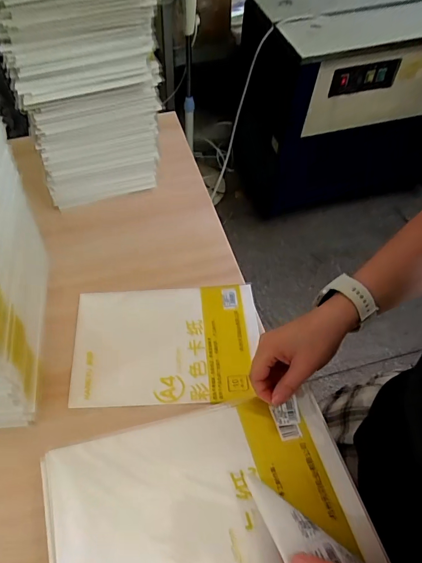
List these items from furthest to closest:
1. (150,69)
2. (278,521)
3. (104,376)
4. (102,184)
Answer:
(102,184) > (150,69) > (104,376) > (278,521)

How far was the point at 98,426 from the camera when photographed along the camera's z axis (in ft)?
1.508

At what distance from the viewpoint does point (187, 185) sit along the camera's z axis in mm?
808

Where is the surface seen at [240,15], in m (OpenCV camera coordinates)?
(0.111, -1.214, 1.989)

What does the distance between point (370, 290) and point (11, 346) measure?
0.402 meters

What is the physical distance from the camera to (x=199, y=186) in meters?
0.798

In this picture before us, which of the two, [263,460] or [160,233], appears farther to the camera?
[160,233]

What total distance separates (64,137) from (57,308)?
30.1 cm

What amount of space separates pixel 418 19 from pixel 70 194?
1.354 meters

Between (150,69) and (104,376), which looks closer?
(104,376)

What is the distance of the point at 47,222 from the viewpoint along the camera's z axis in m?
0.683

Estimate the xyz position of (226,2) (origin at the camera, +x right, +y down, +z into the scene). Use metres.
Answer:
(0.041, -1.171, 1.835)

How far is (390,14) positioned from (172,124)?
39.00 inches

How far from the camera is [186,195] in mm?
793

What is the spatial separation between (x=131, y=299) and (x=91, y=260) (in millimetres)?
128

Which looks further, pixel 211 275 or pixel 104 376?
pixel 211 275

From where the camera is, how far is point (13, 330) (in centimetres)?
41.3

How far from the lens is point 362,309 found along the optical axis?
375 mm

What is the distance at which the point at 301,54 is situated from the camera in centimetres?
132.6

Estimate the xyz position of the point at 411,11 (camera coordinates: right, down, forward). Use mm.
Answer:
(639, -854, 1469)

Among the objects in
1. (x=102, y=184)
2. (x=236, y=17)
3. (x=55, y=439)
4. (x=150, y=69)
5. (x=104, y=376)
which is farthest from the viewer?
(x=236, y=17)

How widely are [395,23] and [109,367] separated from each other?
1.516 meters

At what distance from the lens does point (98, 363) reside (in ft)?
1.713
